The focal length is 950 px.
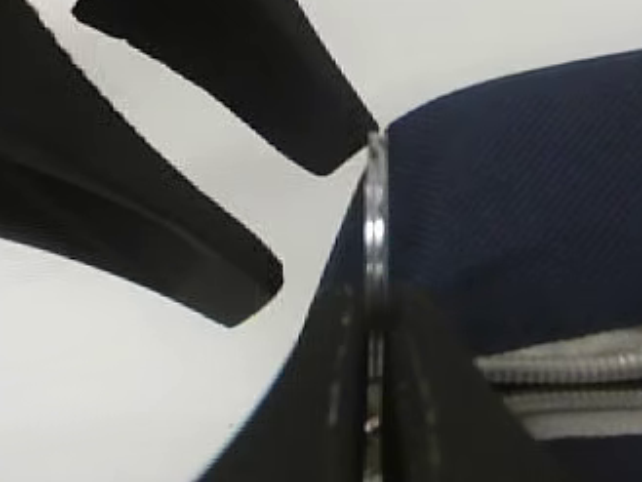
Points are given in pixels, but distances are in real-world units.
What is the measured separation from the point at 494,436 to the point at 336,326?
26mm

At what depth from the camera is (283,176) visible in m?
0.491

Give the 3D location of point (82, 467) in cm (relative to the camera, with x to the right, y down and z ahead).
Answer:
(-9.5, 9.0, 40.6)

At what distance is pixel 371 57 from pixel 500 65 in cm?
7.4

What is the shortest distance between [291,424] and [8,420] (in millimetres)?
364

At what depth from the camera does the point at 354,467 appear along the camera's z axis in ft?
0.281

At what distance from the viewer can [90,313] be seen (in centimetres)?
45.3

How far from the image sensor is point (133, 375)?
429 mm

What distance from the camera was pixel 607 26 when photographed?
0.533 meters

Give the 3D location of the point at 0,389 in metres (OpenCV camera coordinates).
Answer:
(-0.138, 0.063, 0.434)

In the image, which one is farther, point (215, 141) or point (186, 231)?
point (215, 141)

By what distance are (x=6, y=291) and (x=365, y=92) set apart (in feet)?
0.689

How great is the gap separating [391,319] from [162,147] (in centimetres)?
42.4

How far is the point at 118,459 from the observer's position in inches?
15.98

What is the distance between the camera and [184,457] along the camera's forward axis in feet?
1.317

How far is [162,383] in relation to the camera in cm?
42.4

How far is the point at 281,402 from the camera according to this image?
0.091 m

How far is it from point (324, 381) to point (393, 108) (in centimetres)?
43.1

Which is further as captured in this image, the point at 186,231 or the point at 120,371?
the point at 120,371

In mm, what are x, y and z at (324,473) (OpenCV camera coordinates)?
(0, 19, 80)
